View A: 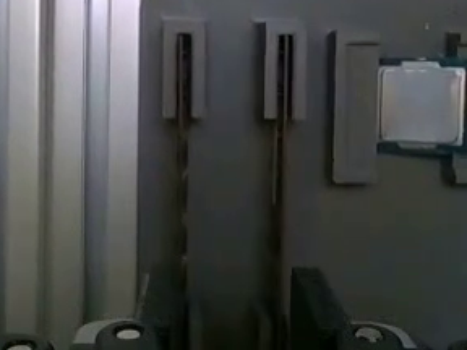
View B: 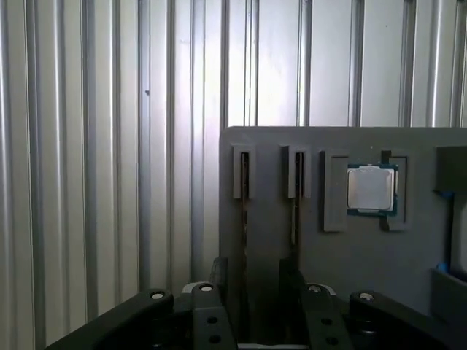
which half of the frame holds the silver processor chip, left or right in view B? right
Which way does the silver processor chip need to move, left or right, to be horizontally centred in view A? left
